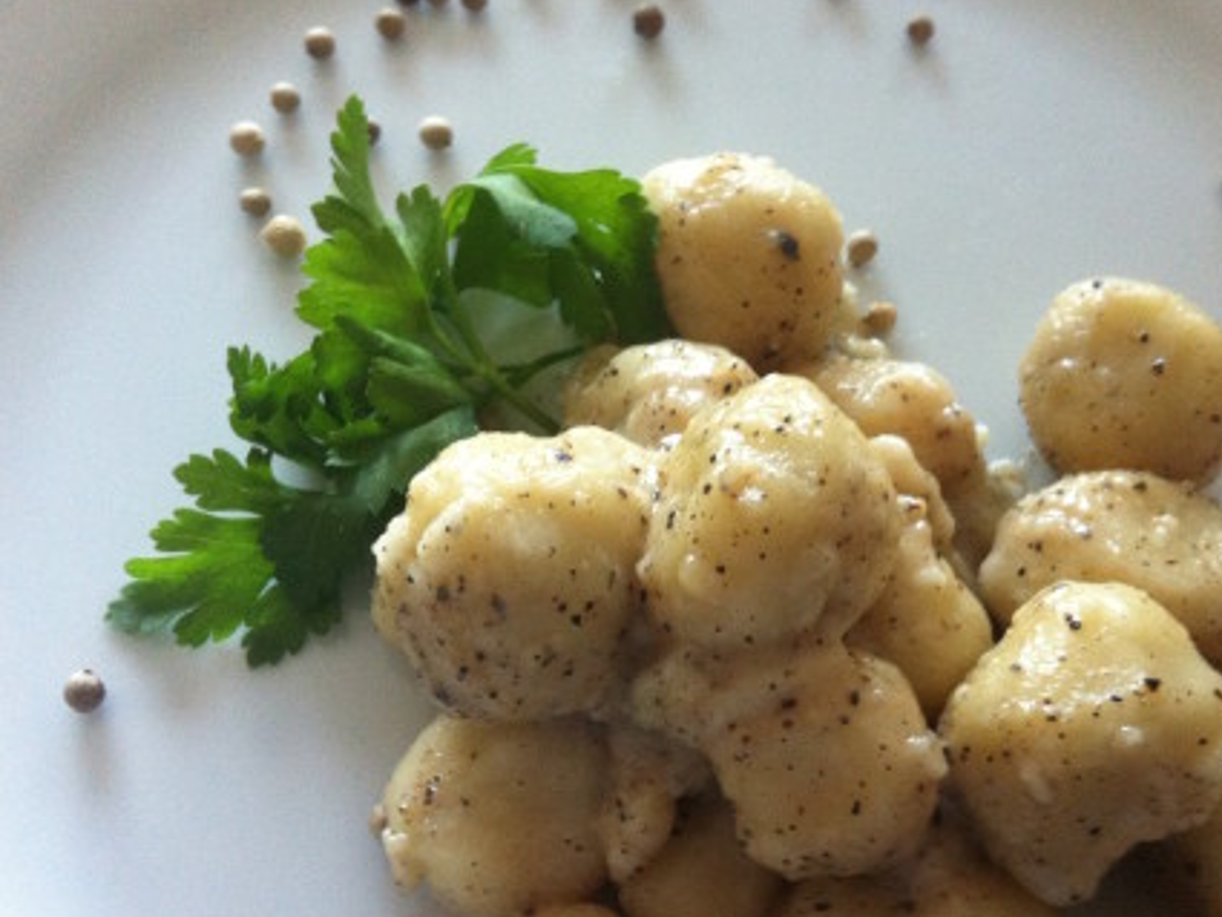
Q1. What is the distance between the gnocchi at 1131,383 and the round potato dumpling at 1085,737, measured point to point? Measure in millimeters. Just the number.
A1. 56

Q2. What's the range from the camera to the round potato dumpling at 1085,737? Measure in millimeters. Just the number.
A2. 258

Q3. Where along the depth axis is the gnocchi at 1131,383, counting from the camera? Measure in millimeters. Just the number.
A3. 294

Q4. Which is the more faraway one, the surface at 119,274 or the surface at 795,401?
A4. surface at 119,274

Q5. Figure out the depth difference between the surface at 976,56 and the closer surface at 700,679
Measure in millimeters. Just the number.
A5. 82

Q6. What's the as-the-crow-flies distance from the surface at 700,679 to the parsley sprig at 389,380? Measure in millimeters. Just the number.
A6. 63

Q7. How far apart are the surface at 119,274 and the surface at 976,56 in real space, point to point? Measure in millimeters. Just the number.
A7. 129

